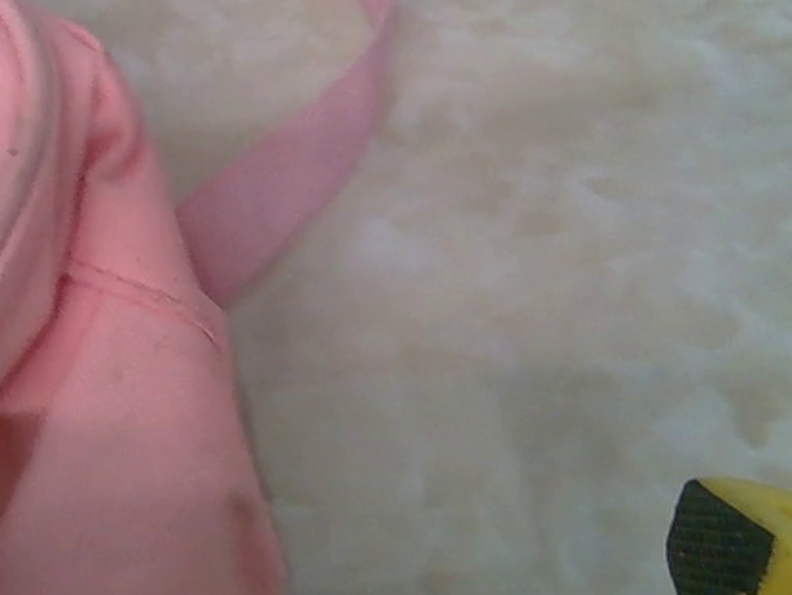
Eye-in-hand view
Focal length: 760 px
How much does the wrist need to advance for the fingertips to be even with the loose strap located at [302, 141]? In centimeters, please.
About 13.9 centimetres.
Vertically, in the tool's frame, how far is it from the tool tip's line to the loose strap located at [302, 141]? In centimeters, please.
0.2 centimetres up.
